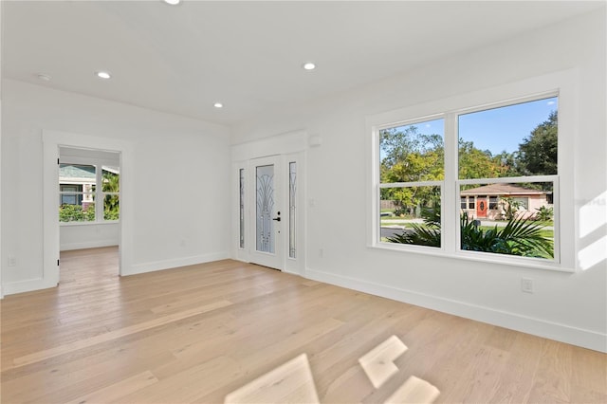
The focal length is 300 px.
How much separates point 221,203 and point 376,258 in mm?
3617

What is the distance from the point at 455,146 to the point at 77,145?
5242 mm

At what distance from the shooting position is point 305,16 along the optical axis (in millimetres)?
2596

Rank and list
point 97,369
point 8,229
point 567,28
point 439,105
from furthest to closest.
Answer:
point 8,229, point 439,105, point 567,28, point 97,369

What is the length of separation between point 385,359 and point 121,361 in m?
2.02

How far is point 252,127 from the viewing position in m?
5.78

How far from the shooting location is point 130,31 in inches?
110

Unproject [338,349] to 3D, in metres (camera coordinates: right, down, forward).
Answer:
(0.29, 1.22, 2.49)

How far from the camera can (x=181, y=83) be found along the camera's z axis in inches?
160

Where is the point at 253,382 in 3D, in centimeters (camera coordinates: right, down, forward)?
(-34, 122, 204)

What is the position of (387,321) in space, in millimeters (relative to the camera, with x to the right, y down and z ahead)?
(848, 1212, 3033)

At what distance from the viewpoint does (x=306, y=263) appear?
4809 millimetres

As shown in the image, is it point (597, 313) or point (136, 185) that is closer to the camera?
point (597, 313)

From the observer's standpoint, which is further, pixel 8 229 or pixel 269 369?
pixel 8 229

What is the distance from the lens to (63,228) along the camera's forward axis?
7461 mm

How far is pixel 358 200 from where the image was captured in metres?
4.12

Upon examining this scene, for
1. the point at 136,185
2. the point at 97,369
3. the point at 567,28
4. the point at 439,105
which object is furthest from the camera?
the point at 136,185

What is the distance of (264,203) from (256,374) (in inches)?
148

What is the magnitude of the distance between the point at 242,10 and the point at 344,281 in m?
3.41

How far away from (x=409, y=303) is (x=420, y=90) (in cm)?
252

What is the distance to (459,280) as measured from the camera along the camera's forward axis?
10.5ft

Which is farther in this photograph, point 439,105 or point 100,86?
point 100,86

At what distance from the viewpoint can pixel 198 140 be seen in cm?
592
